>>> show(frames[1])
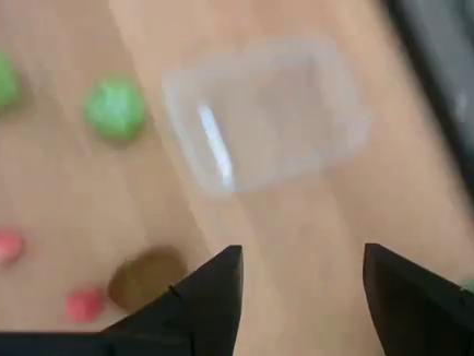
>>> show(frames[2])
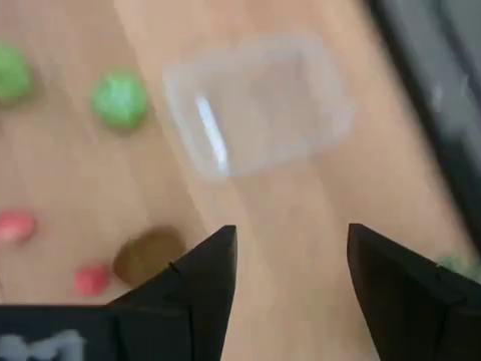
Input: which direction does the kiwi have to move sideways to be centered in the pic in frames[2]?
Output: Right.
